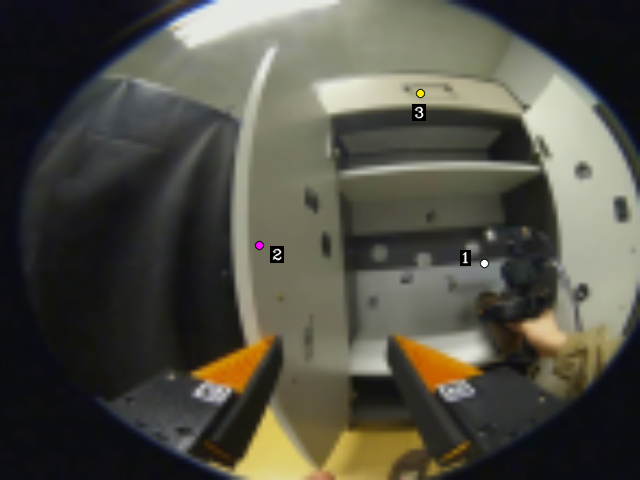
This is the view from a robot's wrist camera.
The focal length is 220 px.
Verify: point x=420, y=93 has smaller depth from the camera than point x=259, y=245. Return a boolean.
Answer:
False
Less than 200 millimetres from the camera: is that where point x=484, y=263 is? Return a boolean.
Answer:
False
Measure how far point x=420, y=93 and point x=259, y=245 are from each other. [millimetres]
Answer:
Approximately 465 millimetres.
